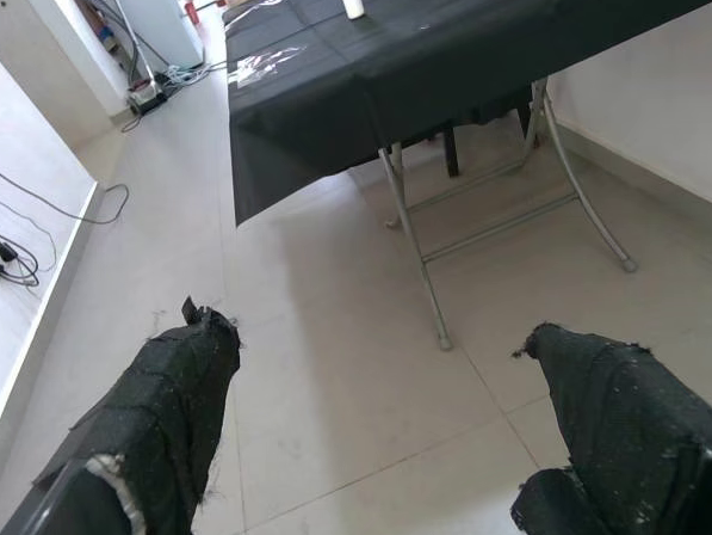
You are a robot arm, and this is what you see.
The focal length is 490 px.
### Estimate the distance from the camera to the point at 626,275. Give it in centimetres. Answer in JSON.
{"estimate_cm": 103.1}

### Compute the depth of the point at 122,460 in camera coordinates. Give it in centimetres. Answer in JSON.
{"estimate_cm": 6.1}

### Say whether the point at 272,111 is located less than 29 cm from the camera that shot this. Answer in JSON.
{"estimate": false}

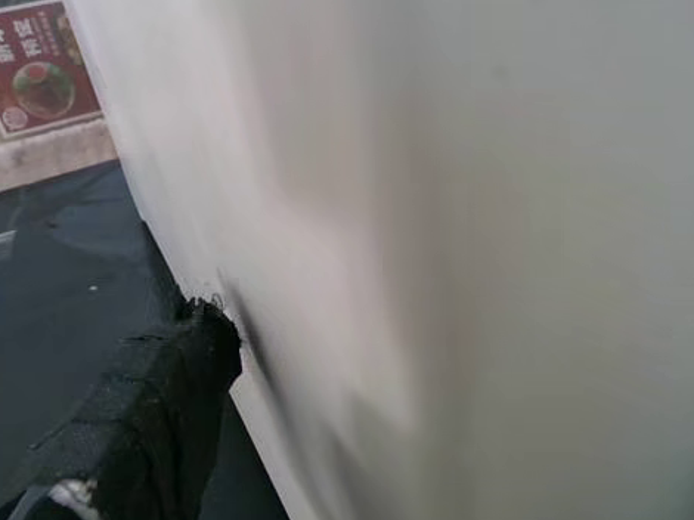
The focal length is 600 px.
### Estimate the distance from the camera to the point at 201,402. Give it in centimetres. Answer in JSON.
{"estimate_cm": 8.8}

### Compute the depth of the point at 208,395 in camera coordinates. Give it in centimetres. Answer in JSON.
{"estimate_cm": 9.2}

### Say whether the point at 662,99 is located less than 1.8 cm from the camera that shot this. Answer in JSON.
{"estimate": false}

